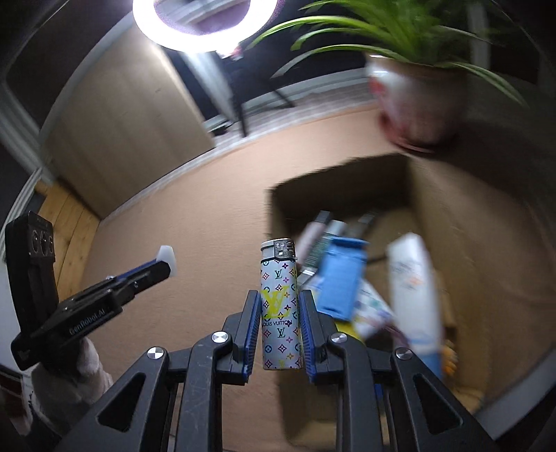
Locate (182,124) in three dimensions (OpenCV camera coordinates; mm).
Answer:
(-227, -275, 414)

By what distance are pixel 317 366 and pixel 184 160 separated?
0.555 m

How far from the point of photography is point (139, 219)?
0.457 metres

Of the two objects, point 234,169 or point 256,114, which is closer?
point 234,169

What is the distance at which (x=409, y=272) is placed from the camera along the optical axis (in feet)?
0.533

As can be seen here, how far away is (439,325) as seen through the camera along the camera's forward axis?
0.409 ft

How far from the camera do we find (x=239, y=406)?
0.187 m

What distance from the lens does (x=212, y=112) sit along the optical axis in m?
0.512

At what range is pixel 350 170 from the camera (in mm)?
215

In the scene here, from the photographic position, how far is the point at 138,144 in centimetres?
43.1

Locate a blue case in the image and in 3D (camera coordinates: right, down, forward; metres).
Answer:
(342, 278), at (0.057, 0.033, 0.185)

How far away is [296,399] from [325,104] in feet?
1.740

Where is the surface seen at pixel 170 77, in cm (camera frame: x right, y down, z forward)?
(-23.8, -35.7, 32.0)

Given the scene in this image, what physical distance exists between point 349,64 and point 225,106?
0.363 m

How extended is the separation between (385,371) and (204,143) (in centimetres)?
53.7

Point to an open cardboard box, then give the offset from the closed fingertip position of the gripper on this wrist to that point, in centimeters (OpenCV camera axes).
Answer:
[434, 194], offset (14.6, -8.0, 3.1)

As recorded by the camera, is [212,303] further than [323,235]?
Yes

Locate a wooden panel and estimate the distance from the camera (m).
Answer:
[129, 138], 0.412 m

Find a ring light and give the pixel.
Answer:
[204, 27]

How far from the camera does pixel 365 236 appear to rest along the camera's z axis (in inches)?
8.88

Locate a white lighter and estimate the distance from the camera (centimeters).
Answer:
[280,306], 11.3 centimeters

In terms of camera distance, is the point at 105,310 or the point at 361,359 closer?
the point at 361,359
